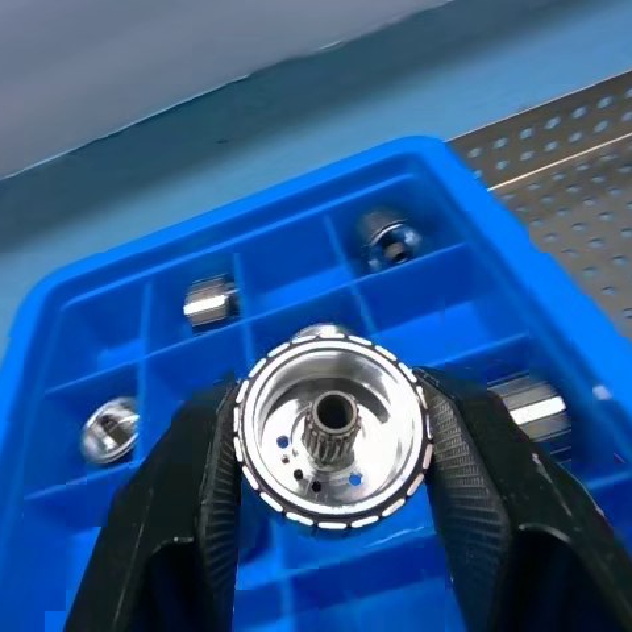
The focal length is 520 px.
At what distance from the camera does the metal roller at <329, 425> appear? I'd say 9 cm.
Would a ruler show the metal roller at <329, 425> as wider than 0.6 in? Yes
